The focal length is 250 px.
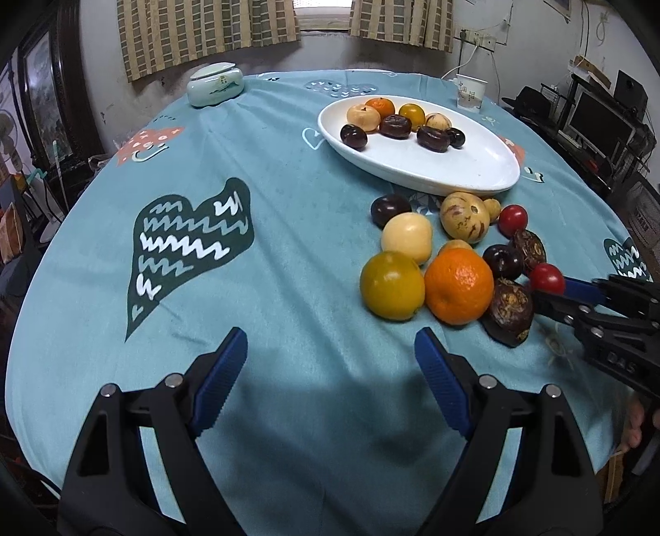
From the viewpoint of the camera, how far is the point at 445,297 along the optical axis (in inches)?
5.30

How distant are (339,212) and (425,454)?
18.7 cm

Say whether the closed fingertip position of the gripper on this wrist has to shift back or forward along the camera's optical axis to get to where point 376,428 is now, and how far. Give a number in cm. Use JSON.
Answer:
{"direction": "back", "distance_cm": 2.0}

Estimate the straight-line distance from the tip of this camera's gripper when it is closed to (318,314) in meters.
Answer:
0.023

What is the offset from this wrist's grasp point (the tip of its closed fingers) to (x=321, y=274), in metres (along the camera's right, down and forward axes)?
(-0.005, -0.026, 0.039)

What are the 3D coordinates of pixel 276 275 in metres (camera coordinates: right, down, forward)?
(-0.036, 0.010, 0.170)

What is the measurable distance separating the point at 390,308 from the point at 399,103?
1.137ft

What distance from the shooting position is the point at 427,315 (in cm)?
15.1

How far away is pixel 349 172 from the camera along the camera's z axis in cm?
24.9

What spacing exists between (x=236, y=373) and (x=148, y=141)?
450 mm

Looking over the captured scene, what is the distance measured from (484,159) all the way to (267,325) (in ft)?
1.069

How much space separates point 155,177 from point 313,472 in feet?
1.117

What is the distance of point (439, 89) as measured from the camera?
20.12 inches

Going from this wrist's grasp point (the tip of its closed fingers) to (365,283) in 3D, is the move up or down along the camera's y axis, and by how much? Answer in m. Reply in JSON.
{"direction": "up", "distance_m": 0.023}

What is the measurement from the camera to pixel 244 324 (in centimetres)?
14.8

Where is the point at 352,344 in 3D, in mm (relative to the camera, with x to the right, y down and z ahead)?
(13, 48, 141)

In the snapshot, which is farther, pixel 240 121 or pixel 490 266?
pixel 240 121

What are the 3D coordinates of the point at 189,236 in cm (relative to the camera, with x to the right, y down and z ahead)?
(-12.0, -2.2, 19.4)

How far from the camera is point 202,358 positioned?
85mm

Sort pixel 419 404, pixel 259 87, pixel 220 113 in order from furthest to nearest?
pixel 259 87
pixel 220 113
pixel 419 404

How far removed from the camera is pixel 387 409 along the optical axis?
0.385ft

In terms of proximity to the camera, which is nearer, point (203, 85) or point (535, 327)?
point (535, 327)

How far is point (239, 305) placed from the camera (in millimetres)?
156

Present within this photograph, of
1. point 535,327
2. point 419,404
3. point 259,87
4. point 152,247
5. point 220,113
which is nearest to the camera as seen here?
point 419,404

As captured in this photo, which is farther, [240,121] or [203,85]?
[203,85]

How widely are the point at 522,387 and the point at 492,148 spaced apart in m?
0.305

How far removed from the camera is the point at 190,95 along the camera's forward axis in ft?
1.343
